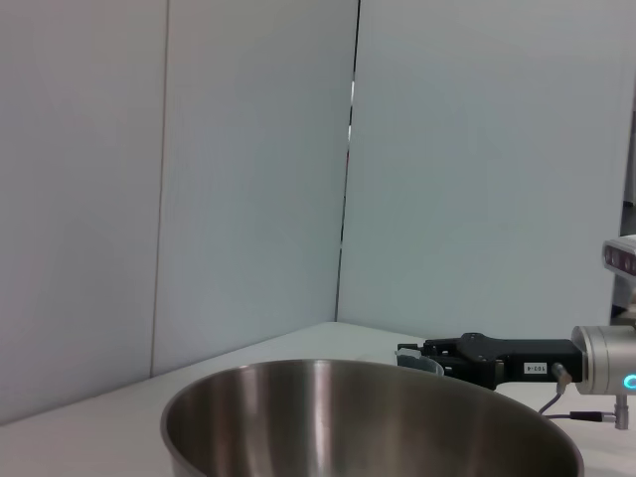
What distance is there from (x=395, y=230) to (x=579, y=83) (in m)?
0.34

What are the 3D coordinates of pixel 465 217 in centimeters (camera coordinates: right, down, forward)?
(23.4, -3.6, 92.2)

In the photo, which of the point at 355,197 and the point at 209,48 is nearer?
the point at 209,48

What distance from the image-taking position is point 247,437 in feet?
1.27

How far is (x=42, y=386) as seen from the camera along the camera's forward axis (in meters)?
0.54

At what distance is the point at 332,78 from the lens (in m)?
0.95

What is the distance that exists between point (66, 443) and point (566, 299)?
66.7 centimetres

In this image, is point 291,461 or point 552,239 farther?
point 552,239

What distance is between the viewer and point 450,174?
0.93 meters

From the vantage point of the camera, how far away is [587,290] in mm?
840

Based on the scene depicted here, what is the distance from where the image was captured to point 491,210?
903mm

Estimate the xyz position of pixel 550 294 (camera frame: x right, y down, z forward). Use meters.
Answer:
(0.338, 0.076, 0.863)

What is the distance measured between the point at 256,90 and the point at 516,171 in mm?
394

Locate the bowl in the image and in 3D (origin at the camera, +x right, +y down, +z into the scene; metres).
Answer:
[374, 419], at (0.043, 0.123, 0.417)

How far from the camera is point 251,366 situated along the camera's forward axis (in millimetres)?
404

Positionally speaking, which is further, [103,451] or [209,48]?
[209,48]

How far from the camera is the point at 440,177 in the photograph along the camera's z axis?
94.2 centimetres

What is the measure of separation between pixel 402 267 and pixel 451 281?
81mm
